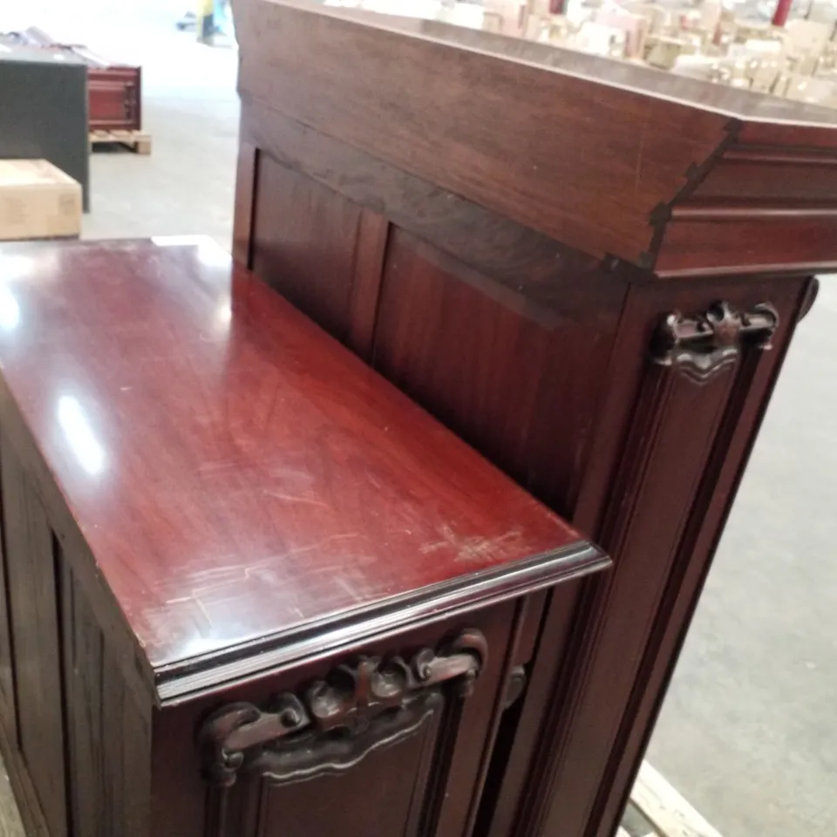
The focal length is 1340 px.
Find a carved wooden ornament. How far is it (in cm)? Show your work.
Location: (336, 716)
Edge pixels: (203, 763), (486, 658)
Apparent size = √((486 - 203)² + (763 - 658)²) = 302 px
Real size ≈ 30.0 cm
Depth = focal length × real size / apparent size = 1340 × 30.0 / 302 = 133.1 cm
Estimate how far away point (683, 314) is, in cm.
145.8
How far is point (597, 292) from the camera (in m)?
1.43
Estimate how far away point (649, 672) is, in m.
1.74
